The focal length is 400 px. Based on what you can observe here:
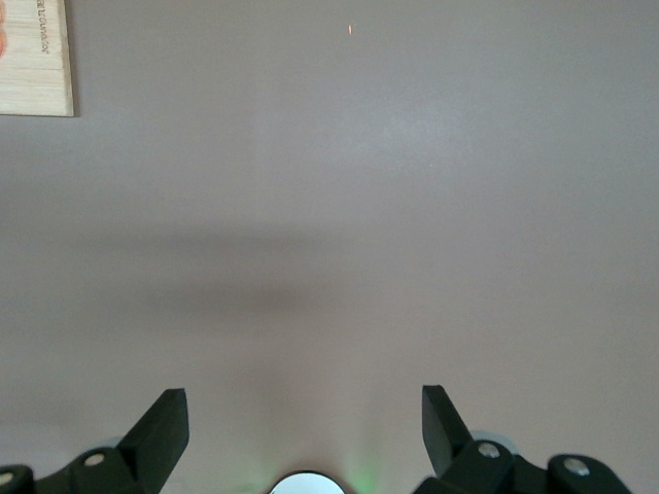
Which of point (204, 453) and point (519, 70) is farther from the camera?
point (204, 453)

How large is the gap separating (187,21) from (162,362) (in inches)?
21.45

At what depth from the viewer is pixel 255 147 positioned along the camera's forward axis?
0.61 m

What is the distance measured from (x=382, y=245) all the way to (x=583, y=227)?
1.040ft

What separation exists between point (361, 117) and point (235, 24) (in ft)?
0.75

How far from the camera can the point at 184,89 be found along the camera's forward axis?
0.59 meters

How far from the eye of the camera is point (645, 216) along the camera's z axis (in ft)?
2.02

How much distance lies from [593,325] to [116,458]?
0.74 m

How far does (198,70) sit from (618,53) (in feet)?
2.02

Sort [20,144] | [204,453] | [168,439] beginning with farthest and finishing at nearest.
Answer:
[204,453]
[20,144]
[168,439]

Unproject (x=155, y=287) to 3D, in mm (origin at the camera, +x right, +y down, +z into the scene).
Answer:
(-290, 64, 655)

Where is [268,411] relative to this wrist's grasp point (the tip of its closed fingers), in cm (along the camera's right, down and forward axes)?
(-10.1, 22.4, 52.9)

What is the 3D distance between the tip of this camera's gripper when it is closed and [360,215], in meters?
0.48

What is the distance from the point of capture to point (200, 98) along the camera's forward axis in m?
0.60

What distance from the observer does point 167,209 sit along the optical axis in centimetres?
63.0

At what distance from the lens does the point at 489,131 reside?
1.962 feet

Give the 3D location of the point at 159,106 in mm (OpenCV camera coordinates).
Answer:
(-263, -216, 601)

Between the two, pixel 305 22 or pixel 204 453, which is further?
pixel 204 453

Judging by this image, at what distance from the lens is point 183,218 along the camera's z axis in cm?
63.2

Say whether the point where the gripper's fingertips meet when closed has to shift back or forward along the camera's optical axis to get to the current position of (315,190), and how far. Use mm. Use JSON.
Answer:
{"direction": "forward", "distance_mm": 456}

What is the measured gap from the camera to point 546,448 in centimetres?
69.5

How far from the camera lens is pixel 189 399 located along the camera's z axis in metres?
0.69

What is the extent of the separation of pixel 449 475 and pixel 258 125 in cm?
57.8

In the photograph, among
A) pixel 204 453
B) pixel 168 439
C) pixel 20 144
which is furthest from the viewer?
pixel 204 453

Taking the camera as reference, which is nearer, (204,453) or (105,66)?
(105,66)

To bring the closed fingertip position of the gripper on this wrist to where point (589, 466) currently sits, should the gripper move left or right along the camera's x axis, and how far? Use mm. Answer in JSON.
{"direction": "right", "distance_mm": 72}

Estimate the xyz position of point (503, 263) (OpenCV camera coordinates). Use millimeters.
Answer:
(273, 25, 636)
